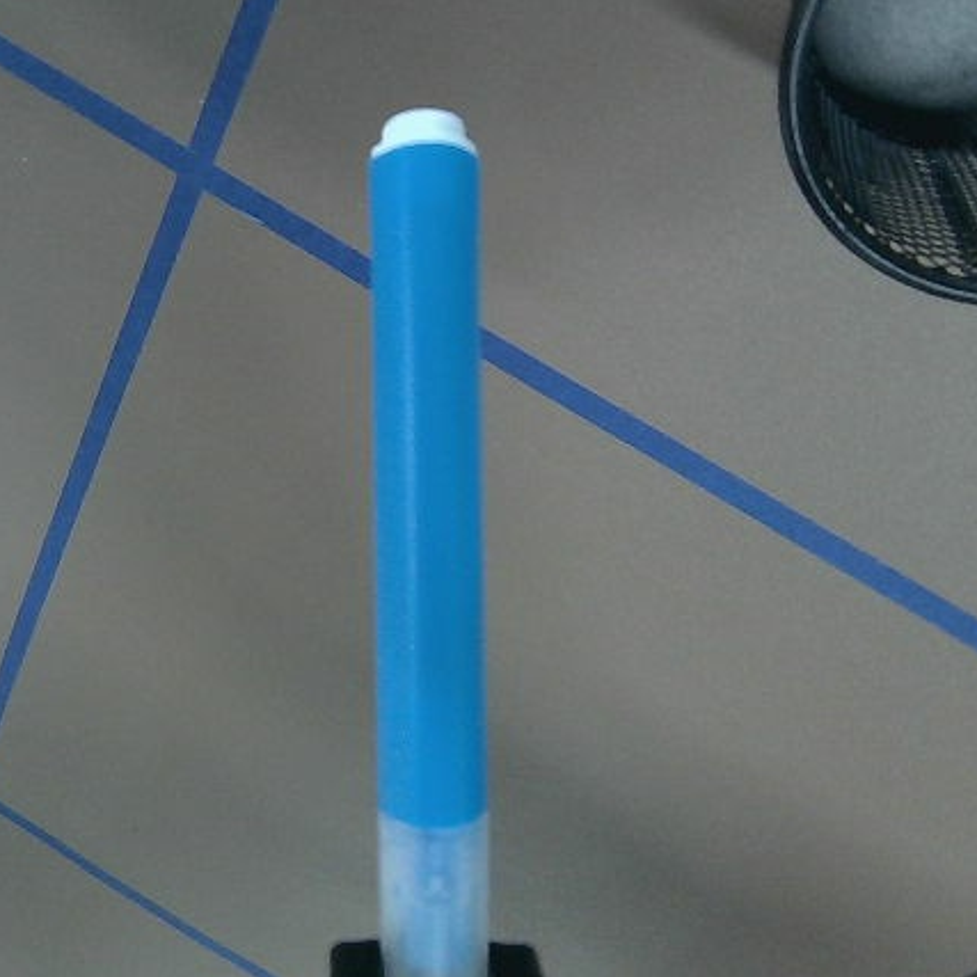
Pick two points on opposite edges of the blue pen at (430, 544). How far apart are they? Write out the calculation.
True size ≈ 1.3 cm
Endpoints: (379, 545), (482, 544)
Size in pixels = sqrt((482 - 379)^2 + (545 - 544)^2) = 103 px
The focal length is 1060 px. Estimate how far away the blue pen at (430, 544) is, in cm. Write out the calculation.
Depth = focal length * true size / size in pixels = 1060 * 1.3 / 103 = 13.4 cm
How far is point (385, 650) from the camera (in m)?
0.140
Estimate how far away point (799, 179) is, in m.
0.203
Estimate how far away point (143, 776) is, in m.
0.532
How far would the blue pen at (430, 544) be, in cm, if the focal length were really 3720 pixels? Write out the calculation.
Depth = focal length * true size / size in pixels = 3720 * 1.3 / 103 = 47.0 cm
